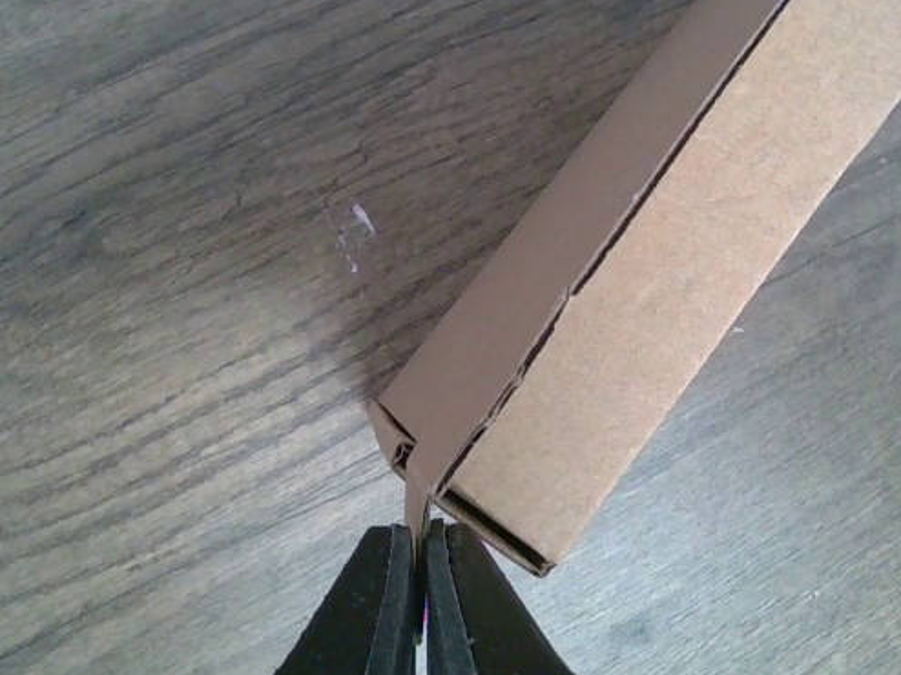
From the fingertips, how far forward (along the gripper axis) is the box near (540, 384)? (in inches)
1.0 in.
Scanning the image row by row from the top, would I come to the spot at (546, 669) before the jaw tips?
No.
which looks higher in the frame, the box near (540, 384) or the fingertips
The box near (540, 384).
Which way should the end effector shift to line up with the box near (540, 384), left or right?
Right.
